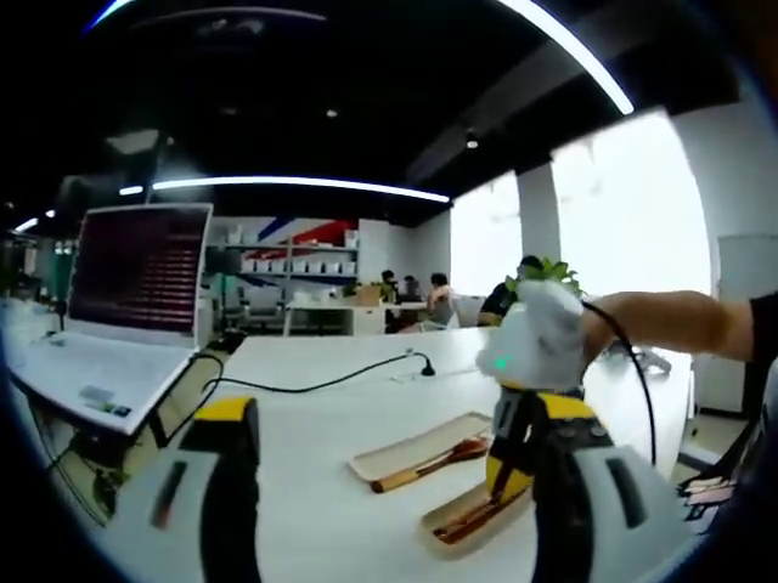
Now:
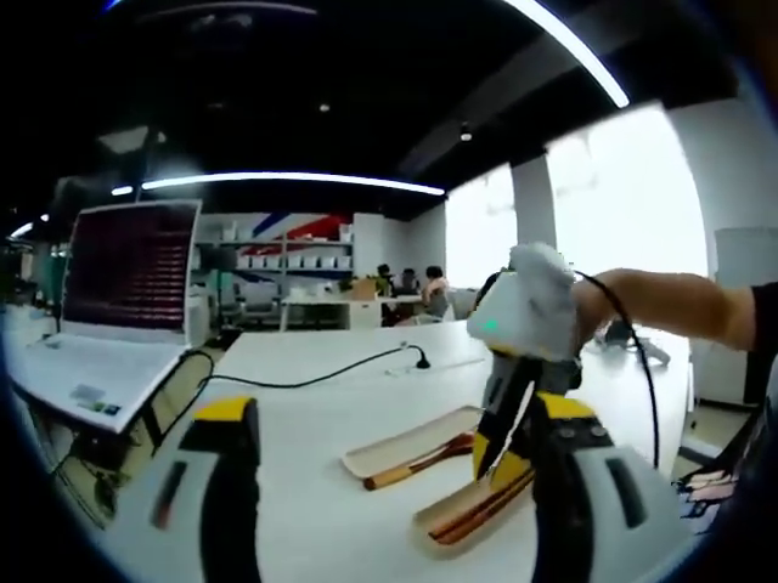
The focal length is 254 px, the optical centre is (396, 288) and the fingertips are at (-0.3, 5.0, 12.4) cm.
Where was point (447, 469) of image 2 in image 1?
[453, 473]
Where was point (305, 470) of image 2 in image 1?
[311, 472]
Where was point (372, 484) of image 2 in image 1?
[379, 486]
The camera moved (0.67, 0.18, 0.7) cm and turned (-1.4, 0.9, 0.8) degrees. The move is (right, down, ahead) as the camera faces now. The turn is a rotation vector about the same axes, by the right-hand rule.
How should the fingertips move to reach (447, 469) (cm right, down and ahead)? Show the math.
Match in image 1: (453, 473)
Lens distortion: too large to triangulate
Estimated depth ≈ 24.1 cm
Right of the camera ≈ 6.1 cm
Down from the camera ≈ 21.4 cm
From the fingertips = (right, down, depth) - fingertips = (6.1, 21.4, 24.1) - (-0.3, 5.0, 12.4) = (6.4, 16.4, 11.7) cm
Between the fingers? no
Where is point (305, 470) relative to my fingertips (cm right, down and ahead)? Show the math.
Match in image 1: (311, 472)
Lens distortion: too large to triangulate
Estimated depth ≈ 22.8 cm
Right of the camera ≈ -10.7 cm
Down from the camera ≈ 21.4 cm
From the fingertips = (right, down, depth) - fingertips = (-10.7, 21.4, 22.8) - (-0.3, 5.0, 12.4) = (-10.4, 16.4, 10.4) cm
Between the fingers? no
